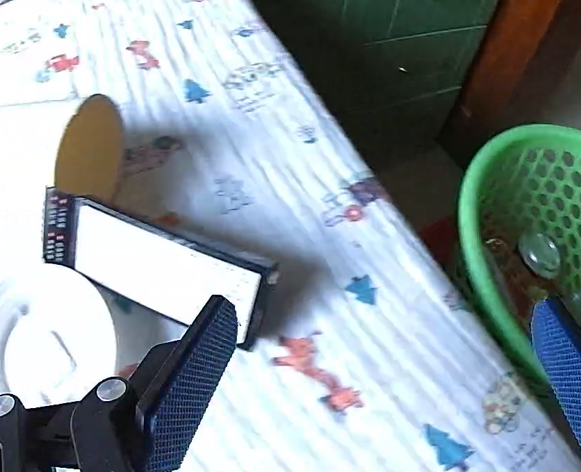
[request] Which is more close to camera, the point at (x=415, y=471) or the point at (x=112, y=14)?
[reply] the point at (x=415, y=471)
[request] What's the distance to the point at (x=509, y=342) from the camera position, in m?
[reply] about 0.230 meters
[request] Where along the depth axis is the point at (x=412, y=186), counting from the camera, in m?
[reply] about 1.233 meters
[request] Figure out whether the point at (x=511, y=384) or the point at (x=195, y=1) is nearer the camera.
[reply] the point at (x=511, y=384)
